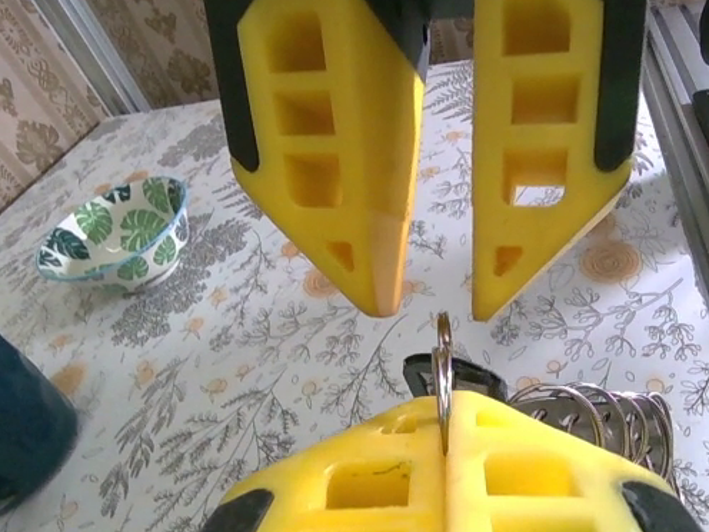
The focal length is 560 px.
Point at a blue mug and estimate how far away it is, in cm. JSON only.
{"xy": [26, 422], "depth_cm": 31.9}
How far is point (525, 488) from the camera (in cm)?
7.3
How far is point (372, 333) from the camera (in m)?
0.367
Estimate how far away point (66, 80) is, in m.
0.742
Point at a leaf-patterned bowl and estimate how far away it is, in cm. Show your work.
Pixel: (122, 240)
Edge pixels: (50, 234), (187, 234)
Size in pixels = 187 - 50 = 137 px
Actual size ≈ 11.7 cm
Distance = focal length * actual size / size in pixels = 560 * 11.7 / 137 = 47.8 cm
